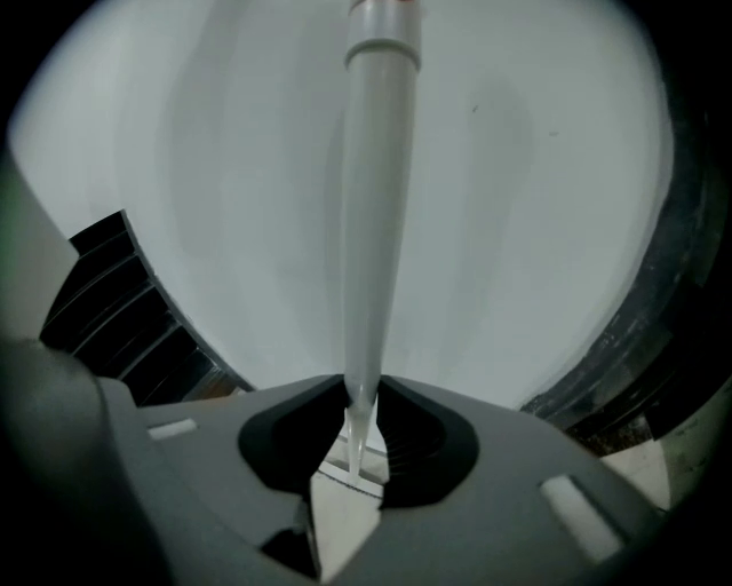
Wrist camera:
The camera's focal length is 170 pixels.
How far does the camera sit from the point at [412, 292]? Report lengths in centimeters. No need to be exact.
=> 12cm
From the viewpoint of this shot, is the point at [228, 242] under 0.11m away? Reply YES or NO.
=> NO
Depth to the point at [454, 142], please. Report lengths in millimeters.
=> 72mm
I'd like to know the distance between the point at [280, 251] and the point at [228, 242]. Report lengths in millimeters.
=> 88mm
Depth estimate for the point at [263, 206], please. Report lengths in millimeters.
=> 129mm
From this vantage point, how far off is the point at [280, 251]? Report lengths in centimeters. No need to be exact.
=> 14cm
